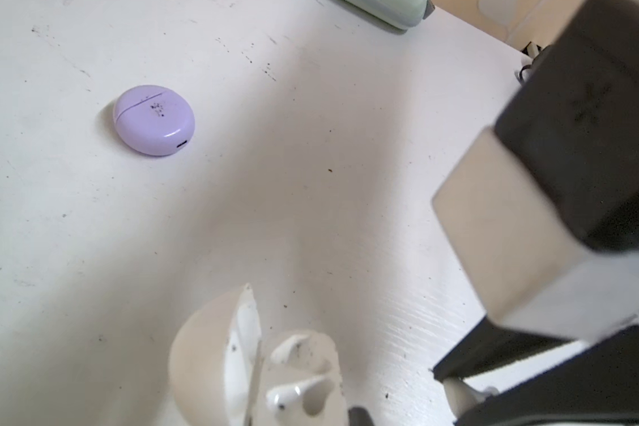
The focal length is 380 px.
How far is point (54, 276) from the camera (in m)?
0.188
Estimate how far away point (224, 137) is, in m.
0.277
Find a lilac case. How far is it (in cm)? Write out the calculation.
Location: (153, 113)
Opposite edges: (114, 120), (194, 120)
Apparent span = 194 - 114 = 80 px
Physical span ≈ 4.8 cm
Depth = focal length · physical span / apparent span = 380 · 4.8 / 80 = 22.8 cm
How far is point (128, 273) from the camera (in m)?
0.201
